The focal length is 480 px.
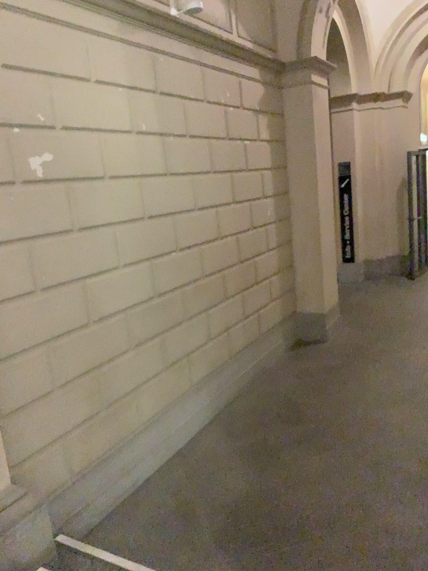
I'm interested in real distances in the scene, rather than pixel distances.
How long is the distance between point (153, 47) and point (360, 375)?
11.1ft

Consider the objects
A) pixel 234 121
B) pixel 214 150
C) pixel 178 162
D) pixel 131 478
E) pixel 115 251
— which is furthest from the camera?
pixel 234 121

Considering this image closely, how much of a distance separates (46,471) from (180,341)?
1.42 m

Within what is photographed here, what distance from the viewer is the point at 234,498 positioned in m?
3.03

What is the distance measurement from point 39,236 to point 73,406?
993mm

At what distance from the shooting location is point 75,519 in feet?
9.17

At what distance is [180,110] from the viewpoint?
366cm

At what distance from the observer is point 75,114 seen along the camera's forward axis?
2.73 meters

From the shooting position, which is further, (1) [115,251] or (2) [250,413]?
(2) [250,413]

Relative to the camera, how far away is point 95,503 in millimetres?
2956

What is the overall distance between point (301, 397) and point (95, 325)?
2.18 m

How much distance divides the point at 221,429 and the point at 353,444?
1.04 meters

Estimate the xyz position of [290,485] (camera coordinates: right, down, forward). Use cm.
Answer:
(49, 128, 310)

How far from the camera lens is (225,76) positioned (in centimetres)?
427

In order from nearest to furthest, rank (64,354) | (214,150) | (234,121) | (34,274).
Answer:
(34,274), (64,354), (214,150), (234,121)

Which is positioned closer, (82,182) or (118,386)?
(82,182)

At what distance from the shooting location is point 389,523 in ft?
8.81

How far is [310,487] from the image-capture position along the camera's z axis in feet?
10.0

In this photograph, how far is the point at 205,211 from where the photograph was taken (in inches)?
157

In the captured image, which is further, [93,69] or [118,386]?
[118,386]

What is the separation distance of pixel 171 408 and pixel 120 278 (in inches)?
46.2

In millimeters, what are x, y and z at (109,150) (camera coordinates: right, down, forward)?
(-650, -833, 2974)

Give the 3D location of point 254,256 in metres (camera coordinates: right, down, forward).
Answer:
(0.41, -0.29, 4.86)
